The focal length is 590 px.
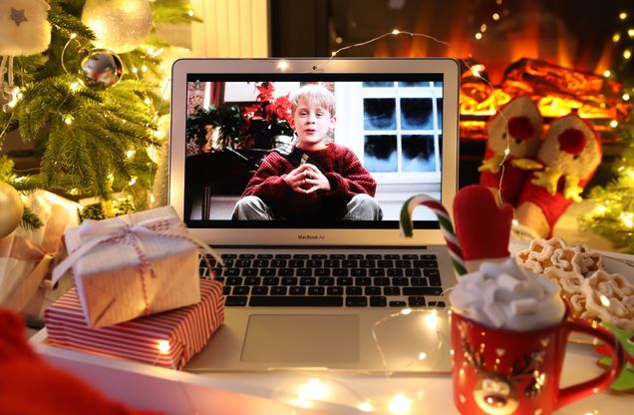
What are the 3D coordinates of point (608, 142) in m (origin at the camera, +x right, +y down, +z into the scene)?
(0.95, -0.21, 1.90)

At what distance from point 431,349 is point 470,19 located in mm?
1514

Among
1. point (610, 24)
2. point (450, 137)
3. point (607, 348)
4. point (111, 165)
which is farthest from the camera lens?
point (610, 24)

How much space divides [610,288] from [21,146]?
5.28 feet

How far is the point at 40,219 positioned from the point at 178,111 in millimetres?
274

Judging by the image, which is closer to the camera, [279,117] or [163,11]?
[279,117]

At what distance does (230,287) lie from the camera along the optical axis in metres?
0.74

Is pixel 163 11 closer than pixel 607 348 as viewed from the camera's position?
No

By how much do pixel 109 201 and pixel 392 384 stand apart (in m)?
0.67

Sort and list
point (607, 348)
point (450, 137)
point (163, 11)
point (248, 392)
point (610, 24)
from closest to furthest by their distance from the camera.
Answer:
point (248, 392)
point (607, 348)
point (450, 137)
point (163, 11)
point (610, 24)

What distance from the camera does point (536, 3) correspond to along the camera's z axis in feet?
6.05

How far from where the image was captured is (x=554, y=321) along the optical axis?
43 centimetres

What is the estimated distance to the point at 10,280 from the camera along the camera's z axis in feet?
2.54

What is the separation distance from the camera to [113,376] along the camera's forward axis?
1.55ft

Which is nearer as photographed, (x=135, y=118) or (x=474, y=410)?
(x=474, y=410)

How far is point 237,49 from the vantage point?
1.79m

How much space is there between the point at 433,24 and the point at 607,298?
1452 millimetres

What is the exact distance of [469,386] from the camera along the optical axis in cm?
46

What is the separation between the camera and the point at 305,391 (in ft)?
1.77

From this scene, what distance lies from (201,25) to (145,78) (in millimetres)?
387

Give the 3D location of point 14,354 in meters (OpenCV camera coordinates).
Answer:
(-0.14, 0.07, 0.28)

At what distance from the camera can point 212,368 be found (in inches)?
22.5

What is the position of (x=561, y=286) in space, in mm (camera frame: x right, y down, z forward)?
(255, 83, 610)
